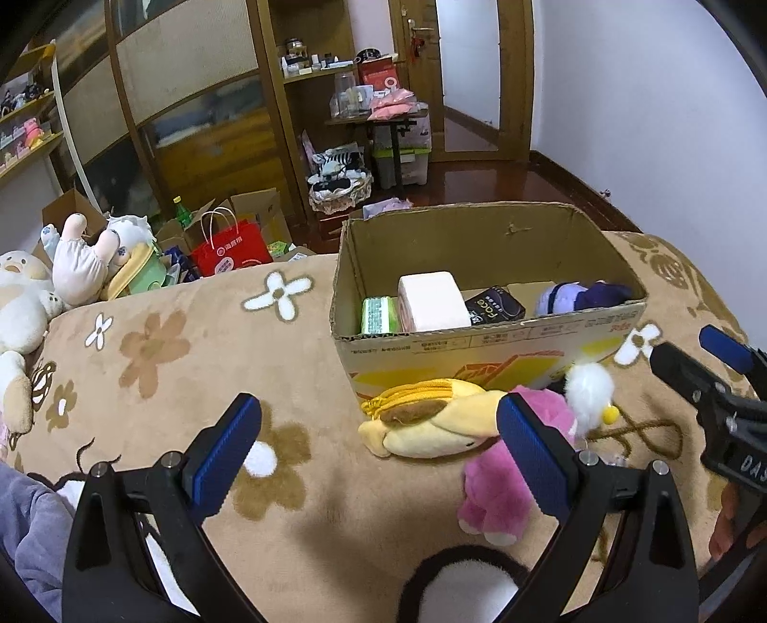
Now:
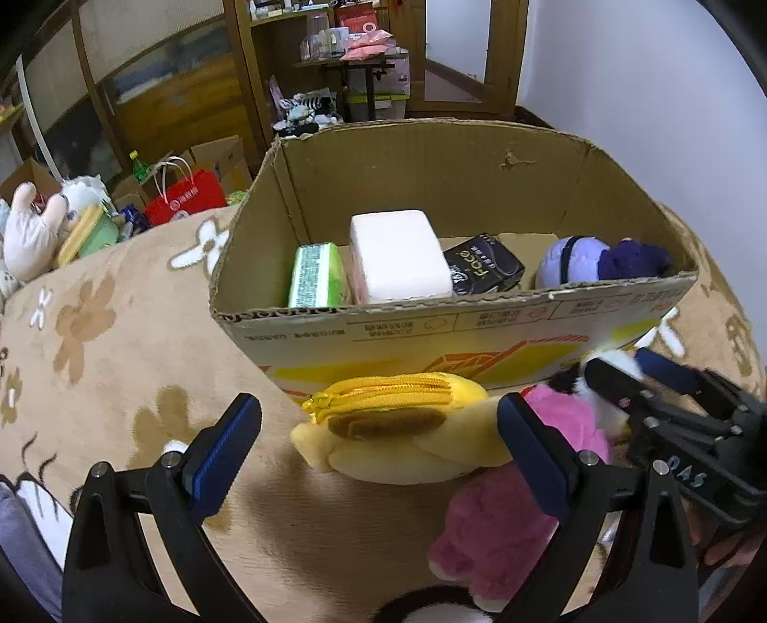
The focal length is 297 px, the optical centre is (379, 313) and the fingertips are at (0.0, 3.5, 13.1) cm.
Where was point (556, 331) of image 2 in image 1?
[536, 348]
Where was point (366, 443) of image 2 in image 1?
[405, 428]
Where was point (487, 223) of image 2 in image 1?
[497, 275]
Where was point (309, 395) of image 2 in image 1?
[370, 398]
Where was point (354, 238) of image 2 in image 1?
[402, 292]
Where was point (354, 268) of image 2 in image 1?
[403, 313]
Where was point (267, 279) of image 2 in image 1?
[347, 321]
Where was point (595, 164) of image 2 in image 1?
[577, 225]
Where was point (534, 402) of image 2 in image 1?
[530, 401]
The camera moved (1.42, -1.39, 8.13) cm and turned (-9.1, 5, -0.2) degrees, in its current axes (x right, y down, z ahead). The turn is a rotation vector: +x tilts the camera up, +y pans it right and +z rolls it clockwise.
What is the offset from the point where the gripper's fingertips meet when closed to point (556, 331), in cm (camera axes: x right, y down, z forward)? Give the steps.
In image 1: (536, 348)
Lens distortion: large, but it has little effect on this depth
With the camera's turn undone = (536, 348) rotated by (9.1, -5, 0.2) degrees = (503, 301)
Parallax in x = 503 - 556 = -53 px
Pixels from centre = 503 - 379 = 124 px
Depth = (focal length * move right - pixels from centre * move ahead) / parallax = (297 * 1.42 - 124 * 8.13) / (-53) = (421.74 - 1008.12) / (-53) = -586.38 / (-53) = 11.1 cm
Right of the camera ≈ 7.6 cm
Down from the camera ≈ 0.8 cm
Offset = (right, down, depth) - fingertips = (7.6, 0.8, 11.1) - (0.0, 3.5, 13.1) = (7.6, -2.7, -2.0) cm
Between the fingers? no
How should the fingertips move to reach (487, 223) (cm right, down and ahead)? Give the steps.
In image 1: (497, 275)
Lens distortion: too large to triangulate
Estimated depth ≈ 23.6 cm
Right of the camera ≈ 9.3 cm
Down from the camera ≈ -7.8 cm
Offset = (right, down, depth) - fingertips = (9.3, -7.8, 23.6) - (0.0, 3.5, 13.1) = (9.3, -11.3, 10.5) cm
Between the fingers? no
